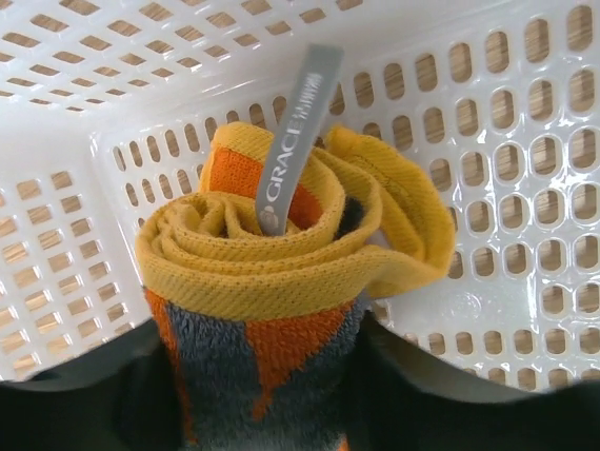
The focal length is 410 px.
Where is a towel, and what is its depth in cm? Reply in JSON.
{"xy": [259, 313], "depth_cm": 8.2}
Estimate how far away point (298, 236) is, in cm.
8.6
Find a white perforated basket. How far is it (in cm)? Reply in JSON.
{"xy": [78, 110], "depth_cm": 15.8}
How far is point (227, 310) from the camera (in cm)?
8.2
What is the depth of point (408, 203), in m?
0.12
